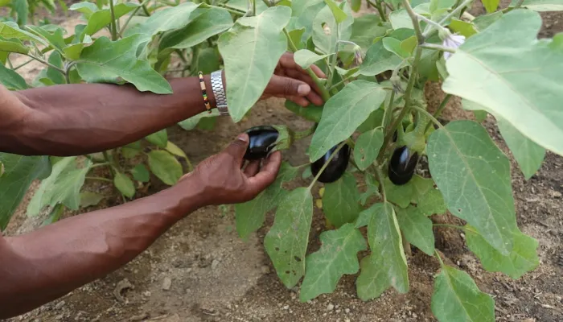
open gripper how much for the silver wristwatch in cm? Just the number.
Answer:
1.7
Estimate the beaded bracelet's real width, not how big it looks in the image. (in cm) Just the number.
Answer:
0.9
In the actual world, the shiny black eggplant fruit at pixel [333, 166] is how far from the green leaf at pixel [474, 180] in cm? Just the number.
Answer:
27.6
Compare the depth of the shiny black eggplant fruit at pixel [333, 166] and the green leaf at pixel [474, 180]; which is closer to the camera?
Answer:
green leaf
